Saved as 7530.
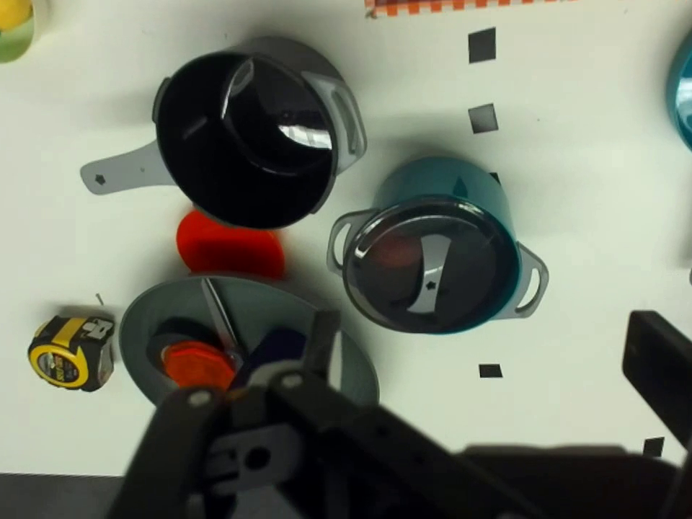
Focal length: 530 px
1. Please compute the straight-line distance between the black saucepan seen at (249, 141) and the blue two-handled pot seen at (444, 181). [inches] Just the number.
6.0
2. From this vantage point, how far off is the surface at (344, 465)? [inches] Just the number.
3.6
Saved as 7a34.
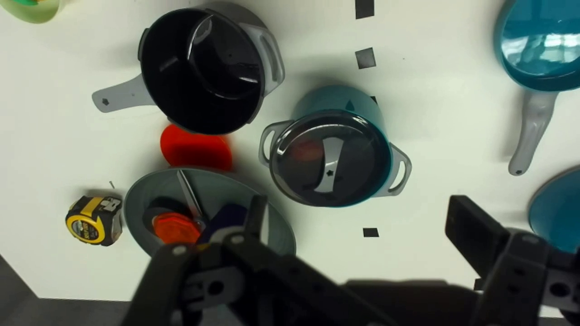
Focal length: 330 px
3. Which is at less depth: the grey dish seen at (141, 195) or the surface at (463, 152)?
surface at (463, 152)
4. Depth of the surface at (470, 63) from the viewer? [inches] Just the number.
13.2
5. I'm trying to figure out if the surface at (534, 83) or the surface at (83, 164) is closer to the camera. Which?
surface at (534, 83)
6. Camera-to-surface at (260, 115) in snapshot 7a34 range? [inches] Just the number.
15.7
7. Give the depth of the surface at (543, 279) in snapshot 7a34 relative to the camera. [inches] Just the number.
3.5
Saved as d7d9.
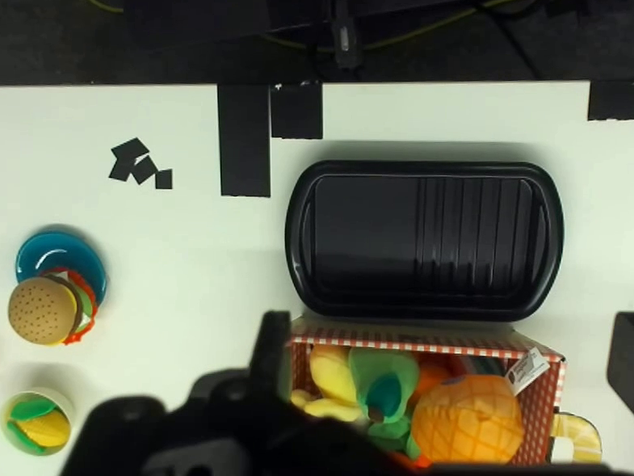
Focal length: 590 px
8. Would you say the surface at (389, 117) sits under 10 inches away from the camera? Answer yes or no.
no
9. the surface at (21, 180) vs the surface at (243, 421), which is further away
surface at (21, 180)
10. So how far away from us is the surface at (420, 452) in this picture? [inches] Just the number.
22.0
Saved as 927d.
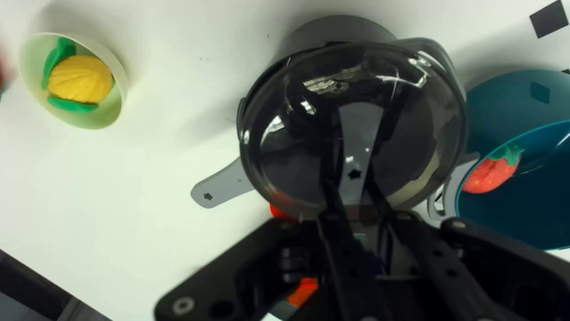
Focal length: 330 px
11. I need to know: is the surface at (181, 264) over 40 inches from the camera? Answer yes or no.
no
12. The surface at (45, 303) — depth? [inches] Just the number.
88.2
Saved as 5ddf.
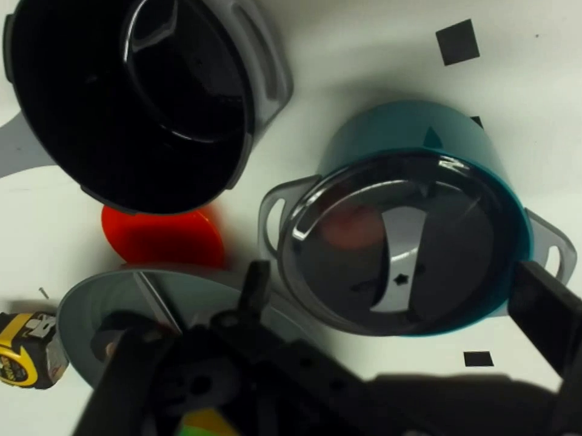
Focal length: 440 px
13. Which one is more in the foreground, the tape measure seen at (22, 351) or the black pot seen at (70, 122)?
black pot
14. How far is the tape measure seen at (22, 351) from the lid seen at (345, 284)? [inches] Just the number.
12.9
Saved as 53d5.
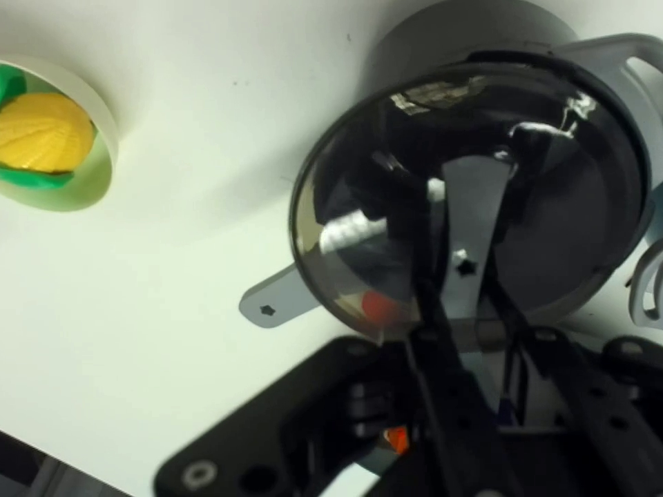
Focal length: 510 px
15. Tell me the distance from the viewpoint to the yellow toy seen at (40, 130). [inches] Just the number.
8.9
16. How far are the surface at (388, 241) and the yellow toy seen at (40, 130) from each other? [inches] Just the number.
6.3
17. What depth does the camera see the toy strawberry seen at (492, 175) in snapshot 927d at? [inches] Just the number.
9.4
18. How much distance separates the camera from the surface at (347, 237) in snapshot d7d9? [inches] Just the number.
23.0
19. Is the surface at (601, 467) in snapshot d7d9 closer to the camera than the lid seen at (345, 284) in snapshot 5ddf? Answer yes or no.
yes
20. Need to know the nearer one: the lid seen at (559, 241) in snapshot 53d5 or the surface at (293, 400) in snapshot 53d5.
surface at (293, 400) in snapshot 53d5
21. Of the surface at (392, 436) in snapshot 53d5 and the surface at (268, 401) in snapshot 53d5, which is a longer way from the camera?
surface at (392, 436) in snapshot 53d5
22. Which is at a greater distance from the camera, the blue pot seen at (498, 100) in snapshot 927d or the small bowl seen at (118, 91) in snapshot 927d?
small bowl
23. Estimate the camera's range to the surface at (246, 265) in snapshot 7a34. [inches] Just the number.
4.0
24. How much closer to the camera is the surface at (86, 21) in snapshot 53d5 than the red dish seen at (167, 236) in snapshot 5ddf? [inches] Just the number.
3.5
